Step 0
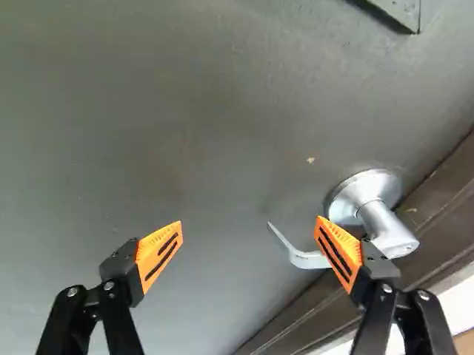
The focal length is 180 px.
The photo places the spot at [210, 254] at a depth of 246 mm.
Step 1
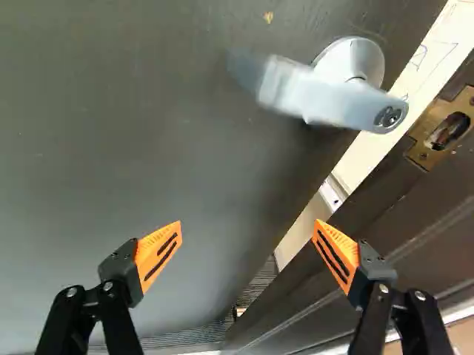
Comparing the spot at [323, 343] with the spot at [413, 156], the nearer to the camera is the spot at [413, 156].
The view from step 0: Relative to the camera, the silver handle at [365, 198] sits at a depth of 199 mm.
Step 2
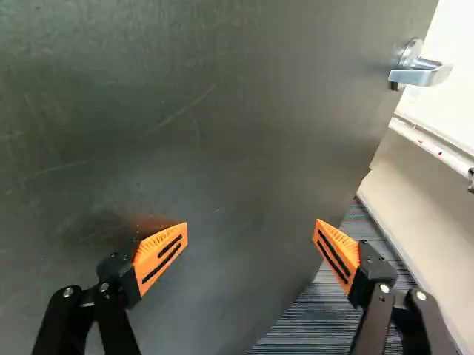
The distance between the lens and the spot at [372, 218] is 1266 mm.
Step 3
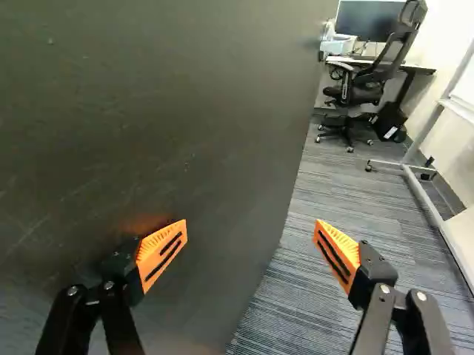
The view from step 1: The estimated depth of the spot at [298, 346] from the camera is 288 mm.
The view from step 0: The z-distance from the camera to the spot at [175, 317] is 341 mm.
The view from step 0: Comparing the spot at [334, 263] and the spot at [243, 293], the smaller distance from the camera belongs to the spot at [334, 263].
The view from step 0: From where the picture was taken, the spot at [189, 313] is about 340 mm away.
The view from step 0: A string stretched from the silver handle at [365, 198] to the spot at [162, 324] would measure 438 mm.
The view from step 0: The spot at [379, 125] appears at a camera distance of 163 mm.
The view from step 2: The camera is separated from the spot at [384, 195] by 1208 mm.
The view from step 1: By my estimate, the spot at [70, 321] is 84 mm from the camera.
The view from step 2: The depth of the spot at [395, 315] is 97 mm.
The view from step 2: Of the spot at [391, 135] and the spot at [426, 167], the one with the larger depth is the spot at [391, 135].
